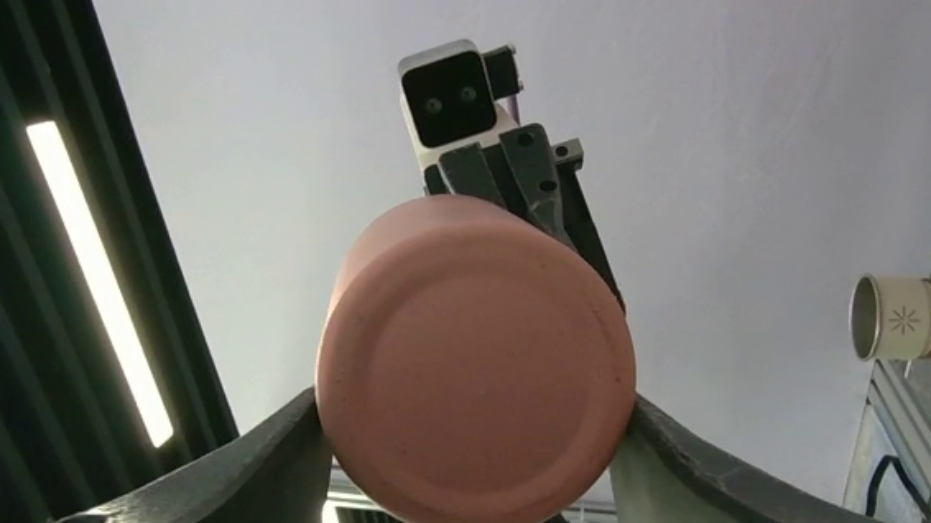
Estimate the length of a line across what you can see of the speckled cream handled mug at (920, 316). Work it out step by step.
True size ≈ 6.6 cm
Endpoints: (920, 278), (920, 357)
Size in the image = 357 - 278 = 79 px
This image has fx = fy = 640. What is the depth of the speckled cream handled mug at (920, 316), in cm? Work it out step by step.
Depth = focal length × true size / size in the image = 640 × 6.6 / 79 = 53.5 cm
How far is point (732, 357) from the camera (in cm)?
79.7
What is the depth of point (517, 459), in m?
0.121
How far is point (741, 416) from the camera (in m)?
0.835
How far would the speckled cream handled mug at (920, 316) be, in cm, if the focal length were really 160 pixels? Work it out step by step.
Depth = focal length × true size / size in the image = 160 × 6.6 / 79 = 13.4 cm
